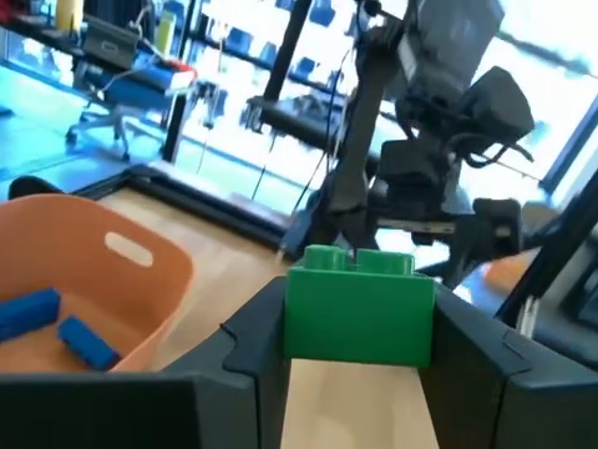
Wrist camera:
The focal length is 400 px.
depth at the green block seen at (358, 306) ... 0.09m.
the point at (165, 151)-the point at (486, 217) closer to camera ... The point at (486, 217).
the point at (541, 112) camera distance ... 3.29m.
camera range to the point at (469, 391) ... 0.07m.
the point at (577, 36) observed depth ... 3.04m.
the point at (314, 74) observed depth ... 3.26m.
